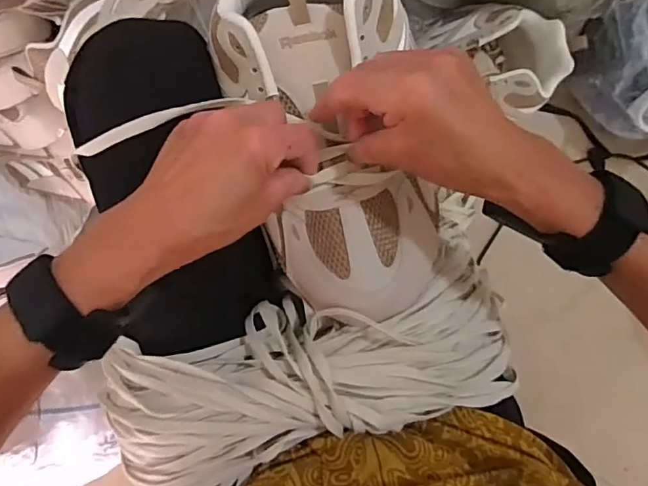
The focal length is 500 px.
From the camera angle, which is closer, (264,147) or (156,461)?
(264,147)

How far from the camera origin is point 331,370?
33.6cm

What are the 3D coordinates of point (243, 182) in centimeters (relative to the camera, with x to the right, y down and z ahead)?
(-4.1, -3.1, 25.2)

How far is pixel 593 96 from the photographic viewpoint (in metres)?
0.69

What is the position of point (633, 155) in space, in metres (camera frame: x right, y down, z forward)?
(0.418, -0.120, 0.721)

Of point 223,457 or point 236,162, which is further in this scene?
point 223,457

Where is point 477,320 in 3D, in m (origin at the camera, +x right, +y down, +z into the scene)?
(0.107, 0.054, 0.369)

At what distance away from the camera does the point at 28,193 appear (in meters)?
0.60

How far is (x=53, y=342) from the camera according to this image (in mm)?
220

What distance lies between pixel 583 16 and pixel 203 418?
2.101 ft

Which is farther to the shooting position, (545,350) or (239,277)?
(545,350)

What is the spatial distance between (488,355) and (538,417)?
0.62 metres

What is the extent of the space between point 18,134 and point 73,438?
1.211 ft

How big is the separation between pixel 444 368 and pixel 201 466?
179mm

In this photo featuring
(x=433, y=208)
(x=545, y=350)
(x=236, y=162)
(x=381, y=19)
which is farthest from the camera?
(x=545, y=350)

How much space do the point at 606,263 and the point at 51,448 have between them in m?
0.62

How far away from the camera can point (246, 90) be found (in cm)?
31.4

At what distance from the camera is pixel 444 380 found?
1.149 feet

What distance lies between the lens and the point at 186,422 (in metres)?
0.34

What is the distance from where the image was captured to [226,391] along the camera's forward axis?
0.33 m

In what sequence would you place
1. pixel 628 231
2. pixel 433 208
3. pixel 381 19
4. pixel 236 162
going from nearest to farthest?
pixel 236 162, pixel 628 231, pixel 381 19, pixel 433 208

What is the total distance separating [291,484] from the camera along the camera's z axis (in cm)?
35.1

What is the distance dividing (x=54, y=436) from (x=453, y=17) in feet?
2.40
